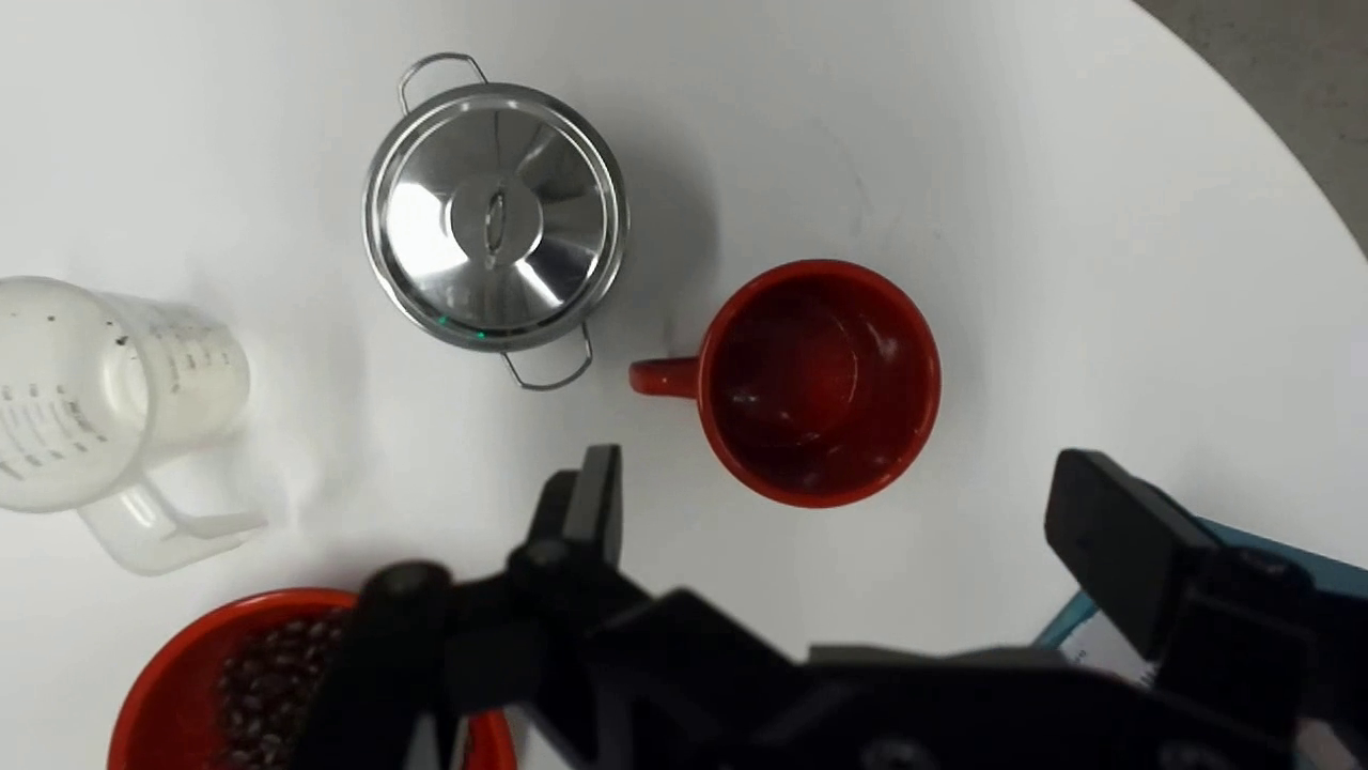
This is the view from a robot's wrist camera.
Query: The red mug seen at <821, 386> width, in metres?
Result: 0.09 metres
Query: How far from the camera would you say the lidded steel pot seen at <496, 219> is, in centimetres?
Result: 29 centimetres
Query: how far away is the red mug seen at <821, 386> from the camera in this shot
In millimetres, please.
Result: 364 millimetres
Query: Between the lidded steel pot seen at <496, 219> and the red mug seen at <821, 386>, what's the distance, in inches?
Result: 6 inches
